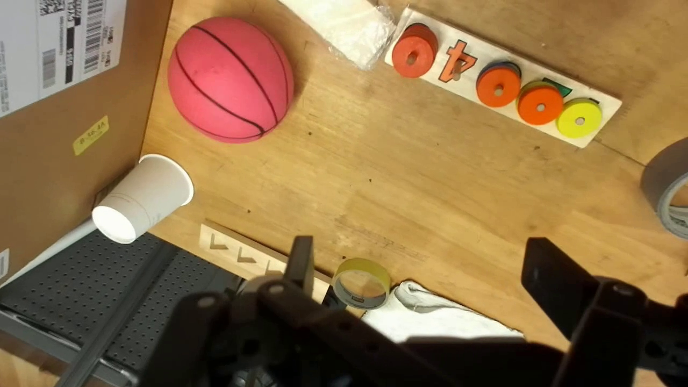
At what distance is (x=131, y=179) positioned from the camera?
52.2cm

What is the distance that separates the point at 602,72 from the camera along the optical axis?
0.359m

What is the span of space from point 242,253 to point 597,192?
0.486 m

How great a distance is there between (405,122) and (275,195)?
0.701 ft

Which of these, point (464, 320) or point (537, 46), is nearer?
point (537, 46)

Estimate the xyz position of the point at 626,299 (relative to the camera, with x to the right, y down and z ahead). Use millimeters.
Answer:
(79, 29, 111)

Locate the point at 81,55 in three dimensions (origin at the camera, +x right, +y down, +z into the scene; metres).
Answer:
(-0.224, -0.119, 0.334)

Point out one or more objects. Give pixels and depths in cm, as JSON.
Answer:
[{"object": "yellow disc", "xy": [579, 119], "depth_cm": 36.4}, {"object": "ball", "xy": [230, 80], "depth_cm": 36.6}, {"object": "yellow tape roll", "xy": [361, 263], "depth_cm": 57.0}, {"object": "slotted strip", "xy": [231, 250], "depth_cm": 62.7}, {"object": "grey tape roll", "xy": [659, 169], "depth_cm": 37.5}, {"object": "white cloth", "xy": [429, 320], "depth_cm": 59.6}]

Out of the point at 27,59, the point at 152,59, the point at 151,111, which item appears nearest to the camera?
the point at 27,59

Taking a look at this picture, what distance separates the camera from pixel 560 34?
13.79 inches

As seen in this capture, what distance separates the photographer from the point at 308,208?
1.795 feet

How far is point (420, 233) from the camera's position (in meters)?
0.520

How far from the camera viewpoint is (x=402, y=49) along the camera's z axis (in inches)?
13.40

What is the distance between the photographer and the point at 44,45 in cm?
29.2

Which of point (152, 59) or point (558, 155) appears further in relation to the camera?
point (152, 59)

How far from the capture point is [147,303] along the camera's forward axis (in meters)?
1.051

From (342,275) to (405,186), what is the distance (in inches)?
6.99

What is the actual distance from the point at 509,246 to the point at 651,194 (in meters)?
0.159
